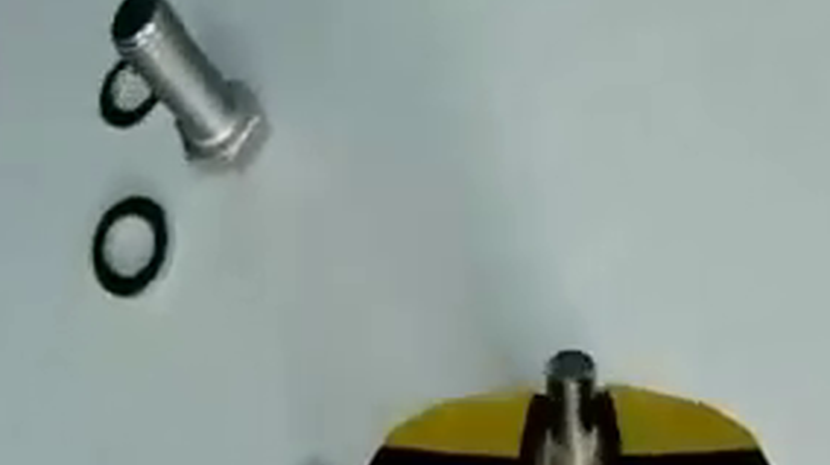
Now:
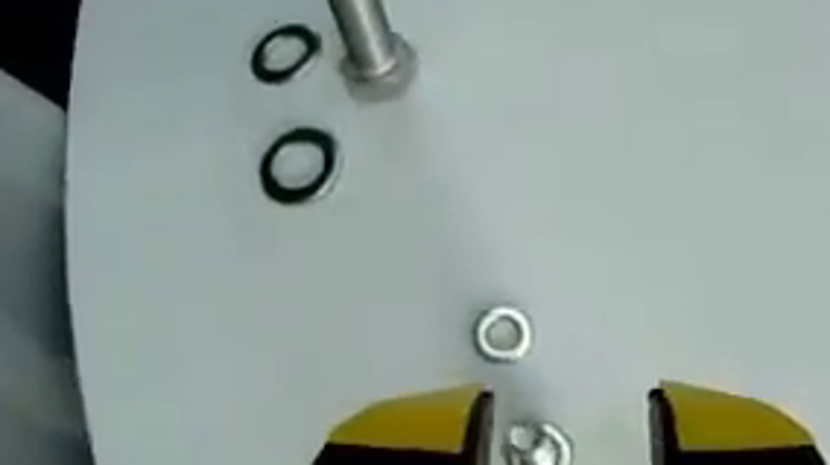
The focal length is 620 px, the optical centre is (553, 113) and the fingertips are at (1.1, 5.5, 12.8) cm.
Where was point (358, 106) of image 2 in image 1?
[195, 176]
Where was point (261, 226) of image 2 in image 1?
[92, 312]
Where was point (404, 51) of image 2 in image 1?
[247, 112]
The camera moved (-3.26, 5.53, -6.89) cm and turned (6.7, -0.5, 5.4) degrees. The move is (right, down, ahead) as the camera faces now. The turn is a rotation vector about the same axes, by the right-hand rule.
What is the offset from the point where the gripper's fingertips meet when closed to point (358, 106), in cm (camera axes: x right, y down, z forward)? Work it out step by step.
Same point in image 1: (195, 176)
Lens distortion: noticeable, but triangulation still works here
Corrected for the turn = (195, 176) rotated by (-6.7, 0.5, -5.4) degrees = (205, 284)
Parallax in y = 284 - 106 = 178 px
Pixels from centre = 284 - 113 = 171 px
Depth = (focal length × move down - pixels from centre × move ahead) / parallax = (620 × 5.53 - 171 × (-6.89)) / 178 = (3428.6 - (-1178.19)) / 178 = 4606.79 / 178 = 25.9 cm
Right of the camera ≈ -8.4 cm
Down from the camera ≈ -0.3 cm
Offset = (right, down, depth) - fingertips = (-8.4, -0.3, 25.9) - (1.1, 5.5, 12.8) = (-9.5, -5.8, 13.1) cm
Between the fingers? no
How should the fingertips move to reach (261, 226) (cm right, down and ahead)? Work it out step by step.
Same point in image 1: (92, 312)
Lens distortion: too large to triangulate
Depth ≈ 21.7 cm
Right of the camera ≈ -11.2 cm
Down from the camera ≈ 4.3 cm
Offset = (right, down, depth) - fingertips = (-11.2, 4.3, 21.7) - (1.1, 5.5, 12.8) = (-12.3, -1.2, 8.9) cm
Between the fingers? no
